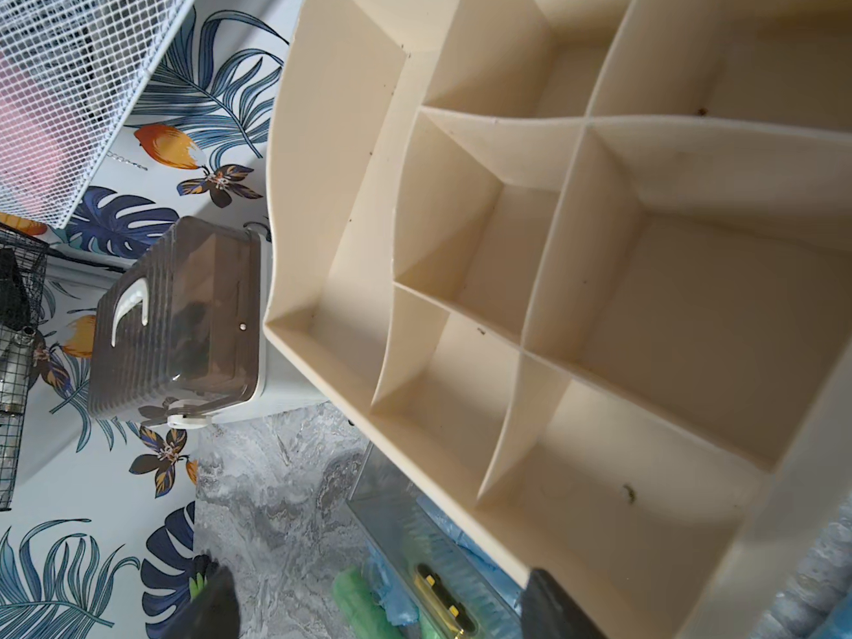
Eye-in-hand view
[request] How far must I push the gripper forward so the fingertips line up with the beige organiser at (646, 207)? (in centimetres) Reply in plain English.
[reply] Depth-wise, along the approach, the beige organiser at (646, 207) lies in front of the fingers by 6.5 centimetres.
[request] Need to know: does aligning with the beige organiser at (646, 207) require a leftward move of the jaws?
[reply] no
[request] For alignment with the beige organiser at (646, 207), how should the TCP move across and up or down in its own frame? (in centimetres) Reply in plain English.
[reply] To line the gripper up with the beige organiser at (646, 207) in its own frame, it should move 7.3 centimetres to the right and 6.6 centimetres up.
